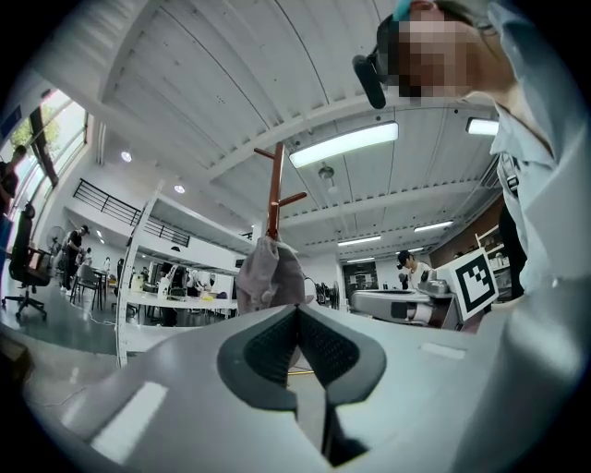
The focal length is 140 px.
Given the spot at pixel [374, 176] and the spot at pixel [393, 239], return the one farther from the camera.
spot at pixel [393, 239]
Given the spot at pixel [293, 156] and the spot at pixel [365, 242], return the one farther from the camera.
spot at pixel [365, 242]
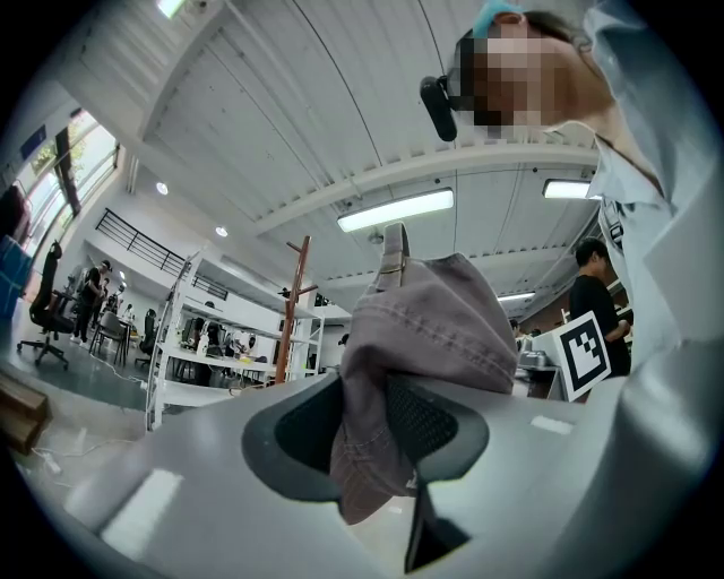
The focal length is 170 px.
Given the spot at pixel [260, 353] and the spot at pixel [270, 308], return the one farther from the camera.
spot at pixel [260, 353]
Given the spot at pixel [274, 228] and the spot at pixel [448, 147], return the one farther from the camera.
spot at pixel [274, 228]
